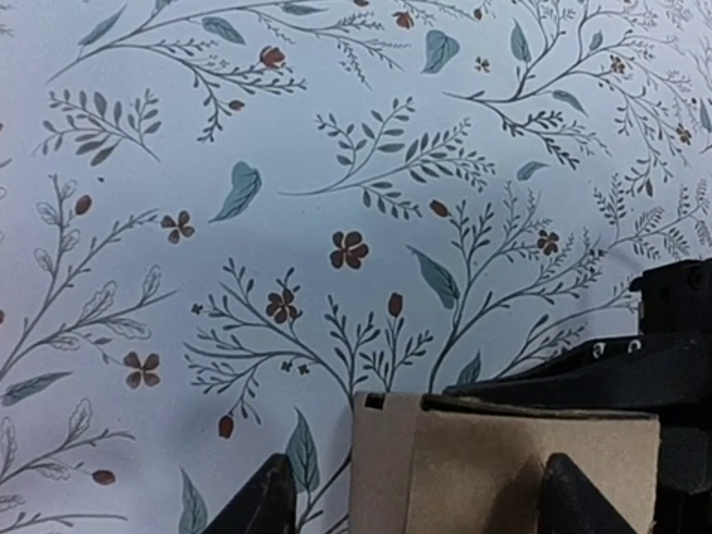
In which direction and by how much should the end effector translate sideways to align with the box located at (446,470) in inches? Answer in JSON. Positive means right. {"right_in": 0.2}
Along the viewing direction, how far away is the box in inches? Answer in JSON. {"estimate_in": 3.6}
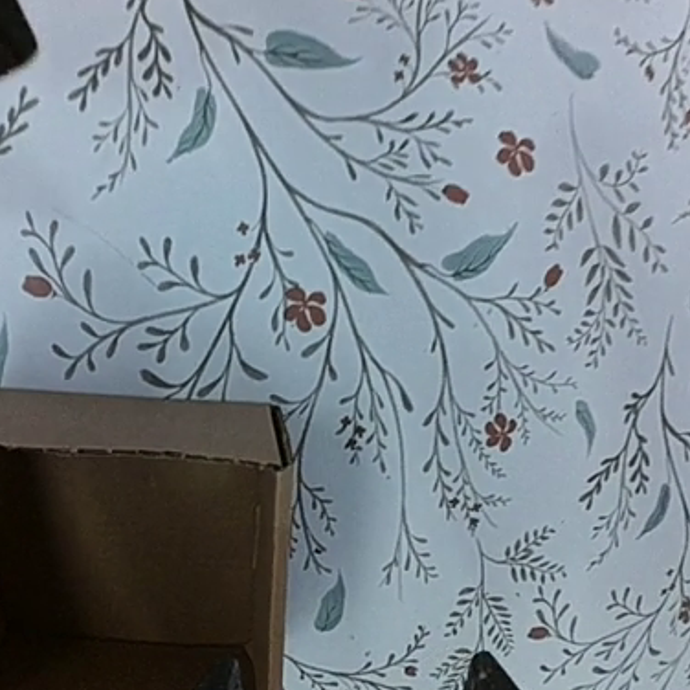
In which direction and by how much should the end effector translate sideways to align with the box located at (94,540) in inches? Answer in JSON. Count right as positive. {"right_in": -3.6}
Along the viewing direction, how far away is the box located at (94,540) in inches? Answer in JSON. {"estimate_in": 8.2}
